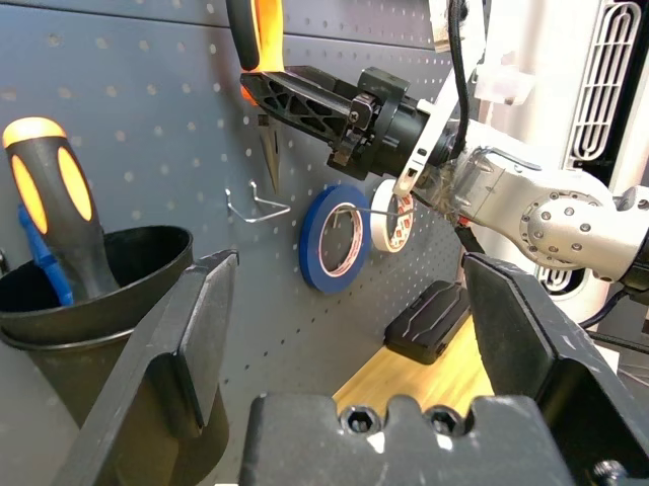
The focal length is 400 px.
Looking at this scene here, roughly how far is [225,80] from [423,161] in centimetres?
15.0

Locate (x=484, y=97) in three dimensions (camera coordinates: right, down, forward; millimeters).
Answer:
(280, -250, 675)

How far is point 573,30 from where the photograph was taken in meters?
0.725

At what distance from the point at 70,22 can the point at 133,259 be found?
4.89 inches

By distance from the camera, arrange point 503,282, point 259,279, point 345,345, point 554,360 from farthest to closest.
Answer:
1. point 345,345
2. point 259,279
3. point 503,282
4. point 554,360

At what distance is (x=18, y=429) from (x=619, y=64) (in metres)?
0.998

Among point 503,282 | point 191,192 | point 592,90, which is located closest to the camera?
point 503,282

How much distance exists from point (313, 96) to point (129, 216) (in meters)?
0.139

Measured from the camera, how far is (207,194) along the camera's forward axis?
0.959 feet

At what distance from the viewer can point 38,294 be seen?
0.572 feet

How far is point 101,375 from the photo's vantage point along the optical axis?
15.3 cm

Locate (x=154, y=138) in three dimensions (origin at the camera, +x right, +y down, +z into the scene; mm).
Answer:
(-105, -66, 250)

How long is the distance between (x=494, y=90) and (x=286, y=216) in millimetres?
503

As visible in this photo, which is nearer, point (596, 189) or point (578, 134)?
point (596, 189)

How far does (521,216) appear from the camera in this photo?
9.63 inches

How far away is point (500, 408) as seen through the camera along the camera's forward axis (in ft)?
0.205

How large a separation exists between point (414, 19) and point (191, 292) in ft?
1.617

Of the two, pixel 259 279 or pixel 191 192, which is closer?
pixel 191 192

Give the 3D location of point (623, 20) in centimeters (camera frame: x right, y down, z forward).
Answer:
(54.9, -40.4, 71.2)

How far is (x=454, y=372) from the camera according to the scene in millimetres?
556

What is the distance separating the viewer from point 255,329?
14.54 inches

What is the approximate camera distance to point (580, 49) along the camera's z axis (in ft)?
2.397

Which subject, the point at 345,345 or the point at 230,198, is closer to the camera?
the point at 230,198
